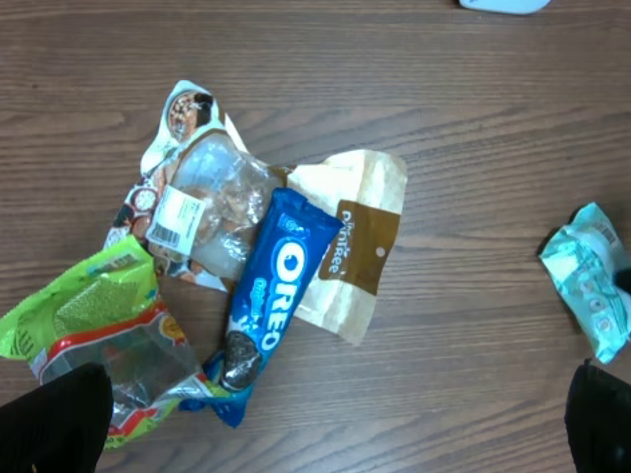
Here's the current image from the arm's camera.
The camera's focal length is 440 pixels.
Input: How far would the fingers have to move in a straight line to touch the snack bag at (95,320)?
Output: My estimate: 274 millimeters.
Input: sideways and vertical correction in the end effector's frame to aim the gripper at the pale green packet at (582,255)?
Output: Move 234 millimeters right and 123 millimeters down.
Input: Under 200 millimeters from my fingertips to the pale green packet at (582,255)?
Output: no
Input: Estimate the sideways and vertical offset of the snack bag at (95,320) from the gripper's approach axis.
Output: It's 170 millimeters left and 117 millimeters down in the gripper's frame.
